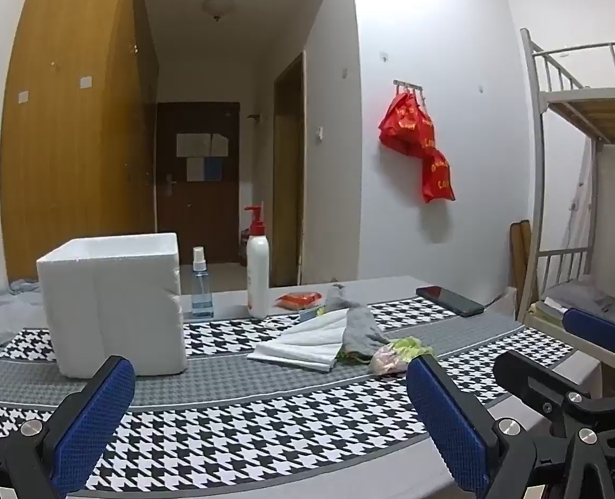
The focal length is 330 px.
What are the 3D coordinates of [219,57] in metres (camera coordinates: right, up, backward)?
(-1.000, 2.364, -3.398)

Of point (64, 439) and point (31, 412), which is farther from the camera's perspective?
point (31, 412)

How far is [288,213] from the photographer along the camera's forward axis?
3131mm

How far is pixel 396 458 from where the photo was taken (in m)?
0.253

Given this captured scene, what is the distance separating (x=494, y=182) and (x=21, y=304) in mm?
2832

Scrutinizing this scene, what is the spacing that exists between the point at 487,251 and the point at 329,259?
3.758ft

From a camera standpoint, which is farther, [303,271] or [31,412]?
[303,271]

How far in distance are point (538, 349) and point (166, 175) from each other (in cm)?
398.8

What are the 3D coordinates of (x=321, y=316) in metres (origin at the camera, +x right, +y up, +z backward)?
(0.023, -0.103, -0.496)

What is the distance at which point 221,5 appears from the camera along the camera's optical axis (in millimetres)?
2109

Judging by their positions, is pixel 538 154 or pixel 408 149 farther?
pixel 408 149

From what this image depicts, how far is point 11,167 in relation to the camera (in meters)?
1.072

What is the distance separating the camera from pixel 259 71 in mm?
3501

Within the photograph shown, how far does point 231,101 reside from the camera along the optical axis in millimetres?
3758

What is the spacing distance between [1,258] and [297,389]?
1.671 meters

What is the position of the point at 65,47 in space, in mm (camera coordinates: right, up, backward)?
(-1152, 1034, -1054)

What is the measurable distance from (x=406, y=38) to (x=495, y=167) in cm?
105.5

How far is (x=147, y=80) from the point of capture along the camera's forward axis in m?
2.552

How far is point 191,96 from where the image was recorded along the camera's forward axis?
11.728 ft

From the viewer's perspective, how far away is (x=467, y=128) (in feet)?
5.999

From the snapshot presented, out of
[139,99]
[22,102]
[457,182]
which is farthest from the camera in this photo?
[139,99]

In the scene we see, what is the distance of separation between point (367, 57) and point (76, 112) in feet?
4.886

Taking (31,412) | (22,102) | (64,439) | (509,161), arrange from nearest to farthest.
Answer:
(64,439) → (31,412) → (22,102) → (509,161)
